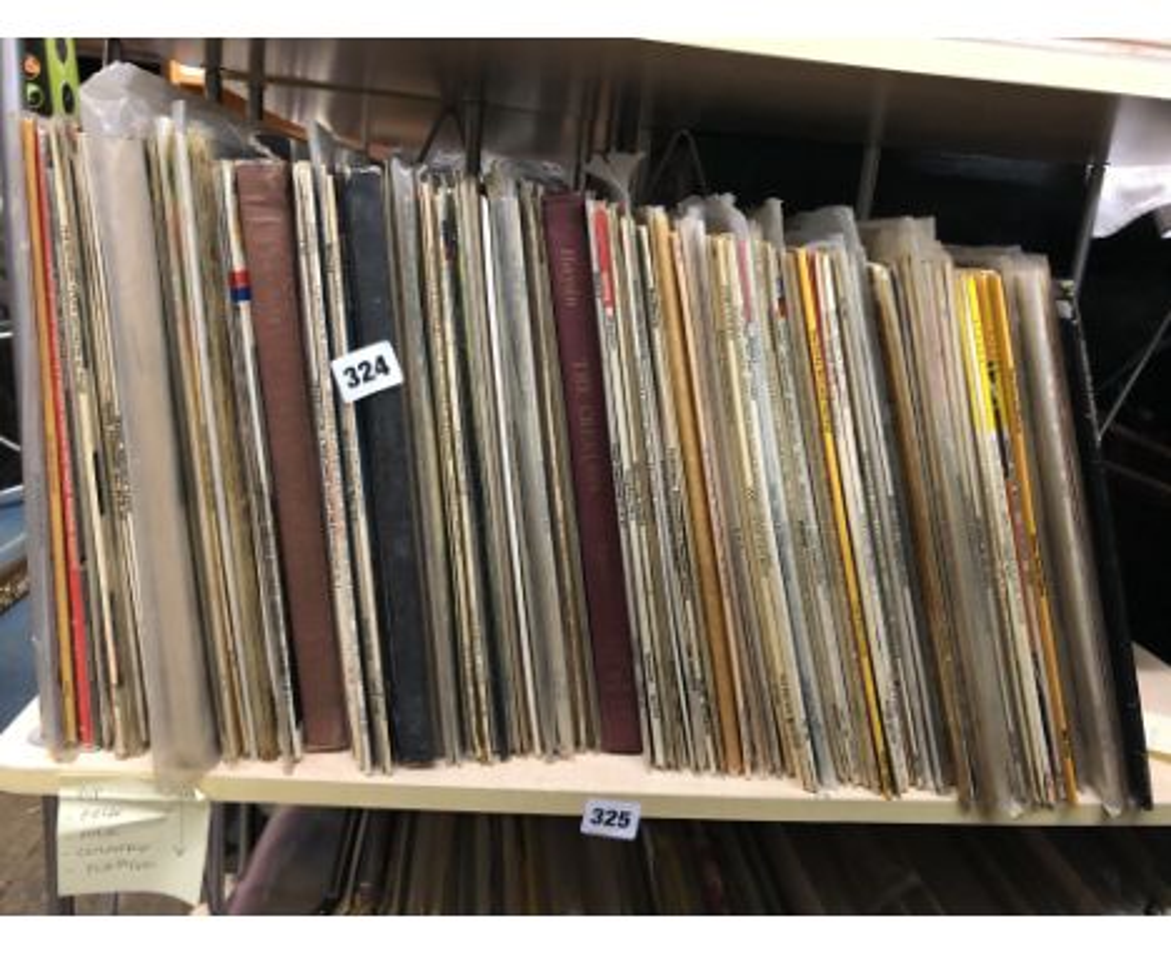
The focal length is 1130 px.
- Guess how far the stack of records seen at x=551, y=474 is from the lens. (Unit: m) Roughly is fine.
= 0.60
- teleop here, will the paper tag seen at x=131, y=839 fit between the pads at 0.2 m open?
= Yes.
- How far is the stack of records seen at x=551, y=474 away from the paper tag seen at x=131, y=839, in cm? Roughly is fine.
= 29
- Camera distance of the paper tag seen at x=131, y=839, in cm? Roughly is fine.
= 59
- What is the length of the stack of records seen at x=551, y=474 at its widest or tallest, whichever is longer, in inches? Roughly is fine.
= 22
